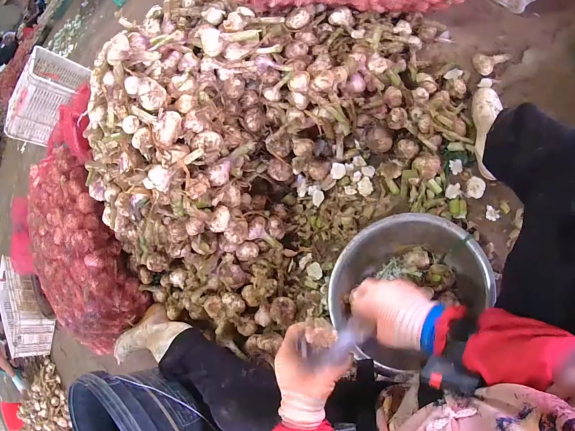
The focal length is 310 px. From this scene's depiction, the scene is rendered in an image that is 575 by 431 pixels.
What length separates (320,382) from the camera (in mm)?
320

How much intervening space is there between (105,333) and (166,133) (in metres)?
0.648

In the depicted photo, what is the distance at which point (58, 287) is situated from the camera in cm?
73.6

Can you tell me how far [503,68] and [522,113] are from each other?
0.447 metres

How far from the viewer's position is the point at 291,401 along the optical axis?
0.331m

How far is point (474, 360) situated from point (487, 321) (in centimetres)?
5.4

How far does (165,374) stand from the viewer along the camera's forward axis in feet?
2.110

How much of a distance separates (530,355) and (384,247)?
449 millimetres

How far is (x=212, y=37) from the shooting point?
21.21 inches

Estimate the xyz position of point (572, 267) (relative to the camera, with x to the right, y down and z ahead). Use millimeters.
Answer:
(281, 48, 211)

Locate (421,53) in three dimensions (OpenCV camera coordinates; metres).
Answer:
(0.348, -0.457, 0.721)

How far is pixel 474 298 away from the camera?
54.2 cm

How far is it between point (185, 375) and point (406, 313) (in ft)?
1.776

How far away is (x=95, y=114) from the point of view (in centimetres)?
59.7

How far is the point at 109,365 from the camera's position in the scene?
1090 mm

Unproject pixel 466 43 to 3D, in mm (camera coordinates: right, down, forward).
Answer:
(485, -510, 689)

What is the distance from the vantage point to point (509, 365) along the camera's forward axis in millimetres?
229
